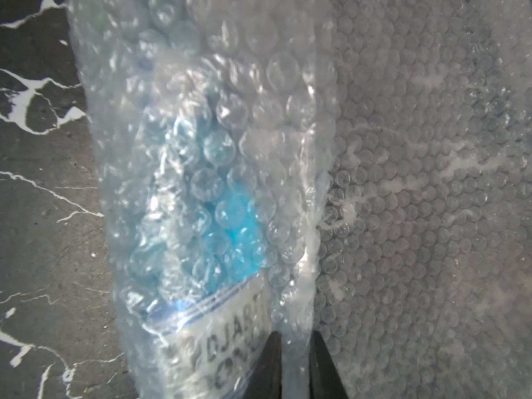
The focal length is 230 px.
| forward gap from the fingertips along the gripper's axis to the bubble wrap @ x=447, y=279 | 5 centimeters. |
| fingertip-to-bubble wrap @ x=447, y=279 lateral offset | 10 centimeters to the right. |
